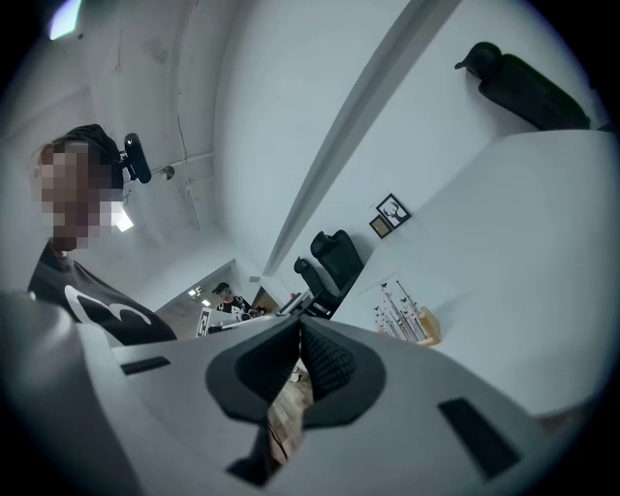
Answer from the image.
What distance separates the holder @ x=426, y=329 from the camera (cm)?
~16.6 cm
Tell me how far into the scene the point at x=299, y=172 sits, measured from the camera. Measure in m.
~0.987 m
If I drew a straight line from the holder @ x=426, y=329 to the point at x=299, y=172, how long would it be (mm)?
~1081 mm
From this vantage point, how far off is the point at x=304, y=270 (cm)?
~169.2 cm
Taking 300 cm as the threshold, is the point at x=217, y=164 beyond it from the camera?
no
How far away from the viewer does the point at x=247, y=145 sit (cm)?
~113.9 cm
